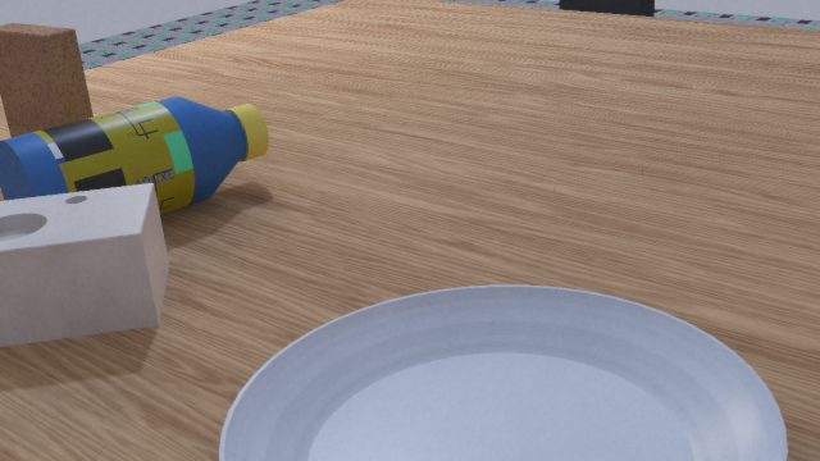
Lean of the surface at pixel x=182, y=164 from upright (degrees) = 5
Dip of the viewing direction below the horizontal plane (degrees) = 23
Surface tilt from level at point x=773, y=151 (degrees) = 0
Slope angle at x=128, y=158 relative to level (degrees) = 63
